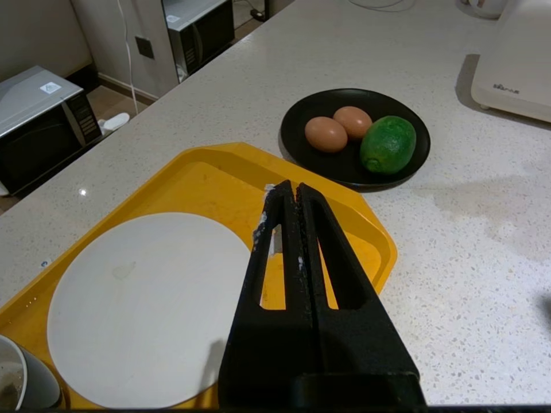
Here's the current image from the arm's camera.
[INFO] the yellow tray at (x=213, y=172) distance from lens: 19.1 in.
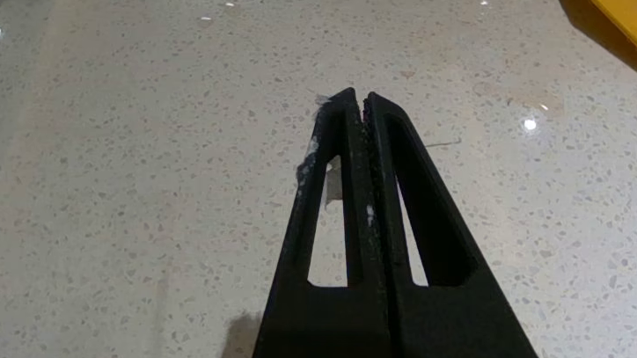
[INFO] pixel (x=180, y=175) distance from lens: 13.1 in.
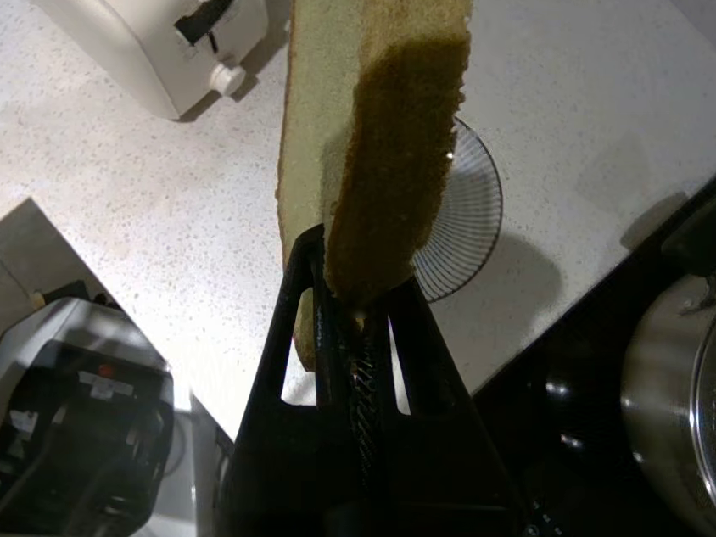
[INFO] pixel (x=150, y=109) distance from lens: 17.9 in.
